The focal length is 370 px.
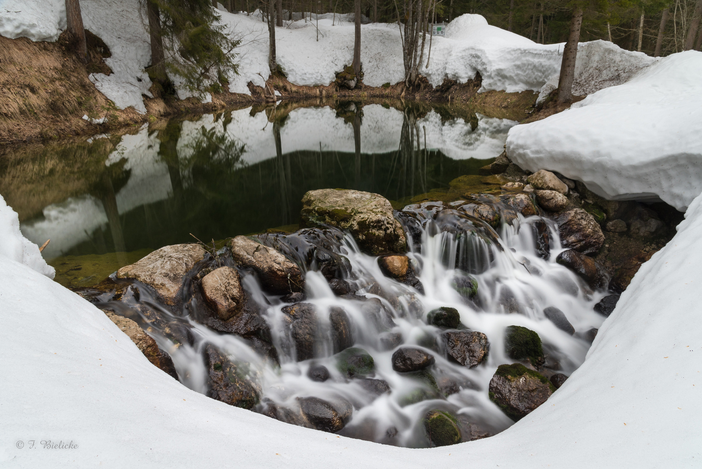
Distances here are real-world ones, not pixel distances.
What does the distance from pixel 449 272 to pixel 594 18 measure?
12087 millimetres

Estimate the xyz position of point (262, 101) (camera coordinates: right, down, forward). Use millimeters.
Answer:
(-5454, -8194, 23031)

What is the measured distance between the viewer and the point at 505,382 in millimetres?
3549

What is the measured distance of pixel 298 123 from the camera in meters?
15.6

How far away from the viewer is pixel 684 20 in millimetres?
16891

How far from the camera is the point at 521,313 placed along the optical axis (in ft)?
15.8

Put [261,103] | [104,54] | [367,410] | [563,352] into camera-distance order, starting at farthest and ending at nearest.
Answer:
1. [261,103]
2. [104,54]
3. [563,352]
4. [367,410]

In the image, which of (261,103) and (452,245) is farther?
(261,103)

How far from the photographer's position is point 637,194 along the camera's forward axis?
5.64 metres

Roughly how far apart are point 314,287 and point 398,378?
1.46 m

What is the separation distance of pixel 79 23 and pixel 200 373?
50.7 feet

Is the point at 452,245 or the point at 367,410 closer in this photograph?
the point at 367,410

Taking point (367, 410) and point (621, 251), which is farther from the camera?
point (621, 251)

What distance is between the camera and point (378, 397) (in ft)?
11.9

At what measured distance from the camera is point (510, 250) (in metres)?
5.82

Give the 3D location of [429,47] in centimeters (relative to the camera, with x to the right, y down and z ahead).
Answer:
(514, -1225, 2458)

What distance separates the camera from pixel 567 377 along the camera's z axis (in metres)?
3.84

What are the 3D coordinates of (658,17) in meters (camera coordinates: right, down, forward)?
(17.76, -12.55, 21.61)

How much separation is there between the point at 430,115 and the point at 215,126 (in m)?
9.83

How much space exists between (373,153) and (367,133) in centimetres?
285

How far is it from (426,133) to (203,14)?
11.0m

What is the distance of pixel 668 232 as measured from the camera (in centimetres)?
562

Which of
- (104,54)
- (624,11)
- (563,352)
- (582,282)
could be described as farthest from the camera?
(104,54)
